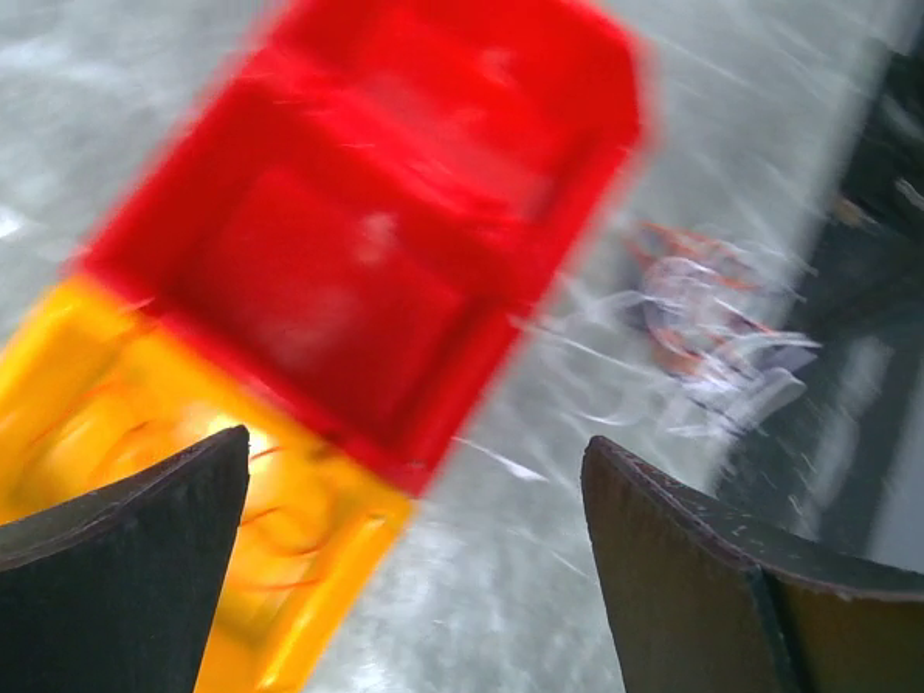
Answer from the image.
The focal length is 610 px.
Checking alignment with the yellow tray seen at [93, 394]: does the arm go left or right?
left

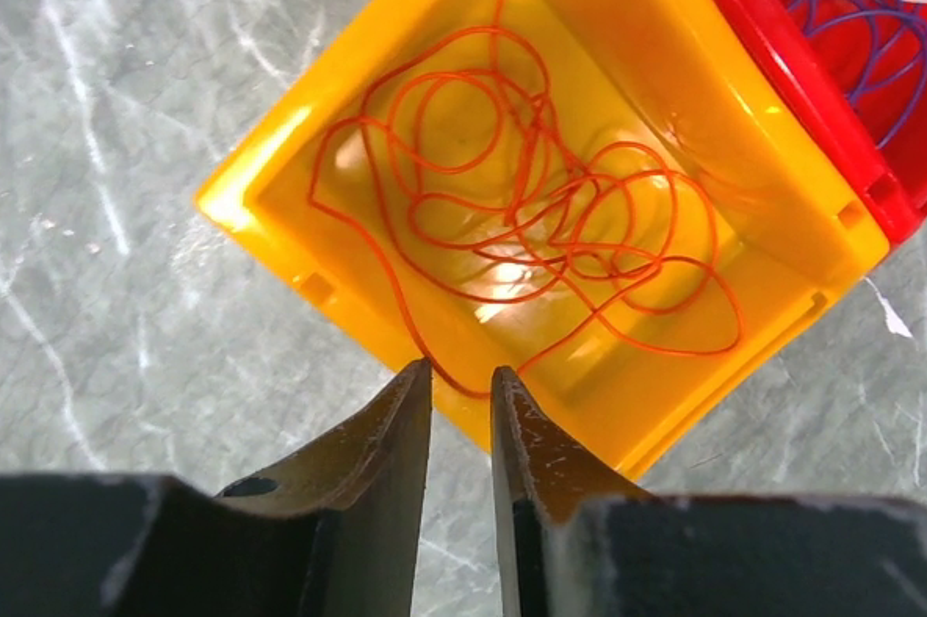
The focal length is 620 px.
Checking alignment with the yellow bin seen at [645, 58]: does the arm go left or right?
right

